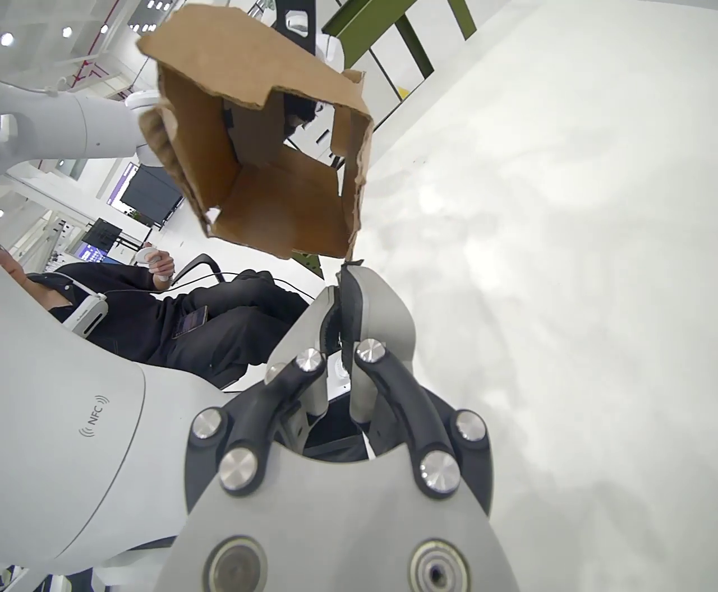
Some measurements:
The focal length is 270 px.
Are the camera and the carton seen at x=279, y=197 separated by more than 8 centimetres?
yes
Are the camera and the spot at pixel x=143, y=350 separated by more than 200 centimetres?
no
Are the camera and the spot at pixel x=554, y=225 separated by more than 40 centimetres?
no
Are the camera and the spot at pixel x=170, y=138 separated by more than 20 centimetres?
no
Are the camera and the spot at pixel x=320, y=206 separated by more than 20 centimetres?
no
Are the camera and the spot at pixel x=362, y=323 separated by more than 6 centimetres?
yes
